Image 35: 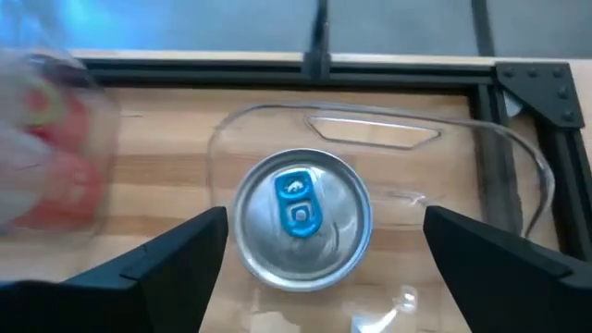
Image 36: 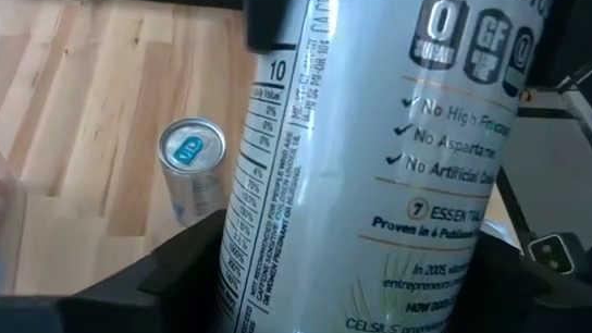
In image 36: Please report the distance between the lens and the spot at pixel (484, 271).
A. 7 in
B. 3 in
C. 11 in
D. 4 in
B
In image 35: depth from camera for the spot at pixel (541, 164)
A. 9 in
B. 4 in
A
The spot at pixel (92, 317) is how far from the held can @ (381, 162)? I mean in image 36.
2 in.
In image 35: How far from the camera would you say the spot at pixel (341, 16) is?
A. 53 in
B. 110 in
A
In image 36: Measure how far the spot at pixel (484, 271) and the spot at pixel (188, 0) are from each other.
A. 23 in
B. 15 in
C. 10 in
A
